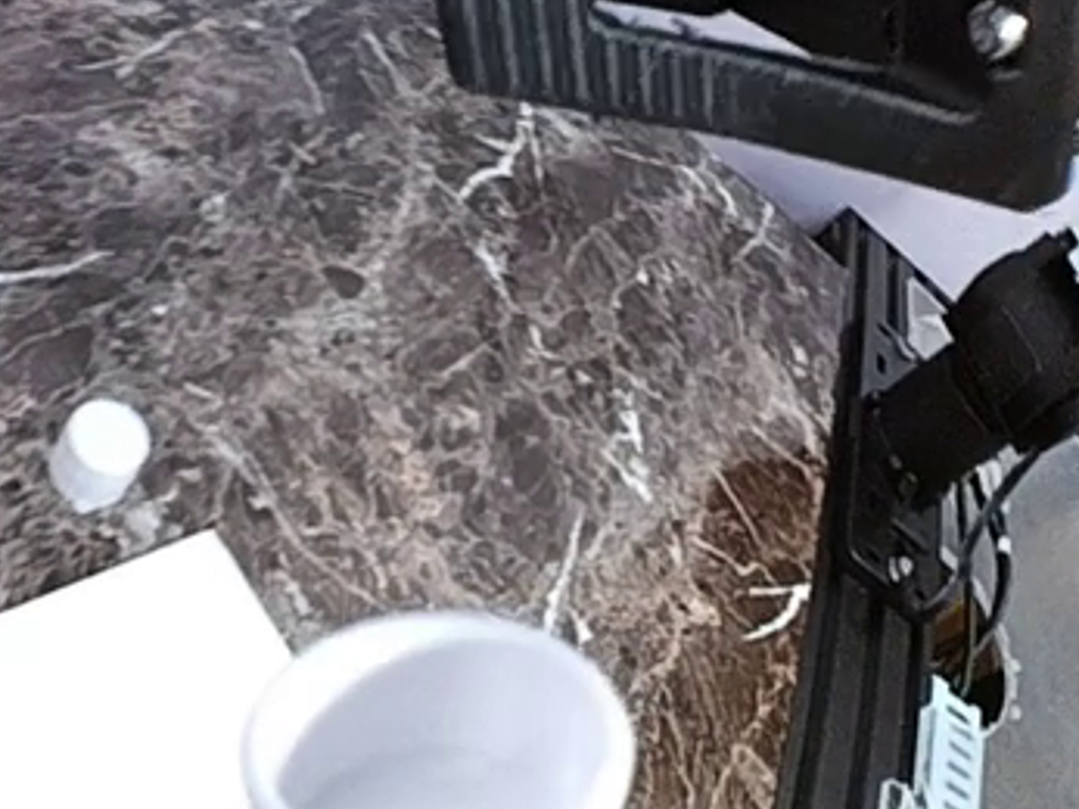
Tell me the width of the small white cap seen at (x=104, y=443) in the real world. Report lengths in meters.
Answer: 0.02 m
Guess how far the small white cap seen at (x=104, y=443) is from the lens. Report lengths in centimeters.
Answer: 28 cm
